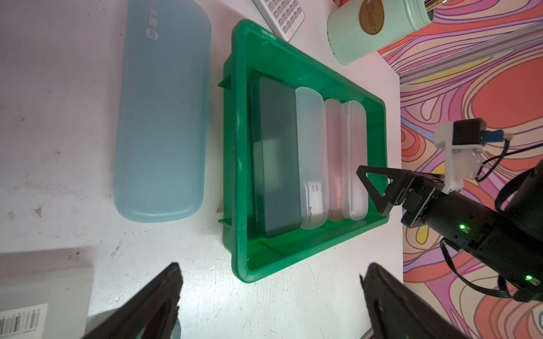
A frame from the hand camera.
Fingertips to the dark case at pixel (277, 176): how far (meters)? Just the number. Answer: 0.166
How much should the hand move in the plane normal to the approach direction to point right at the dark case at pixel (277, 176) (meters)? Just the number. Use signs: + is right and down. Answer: (0.007, 0.039)
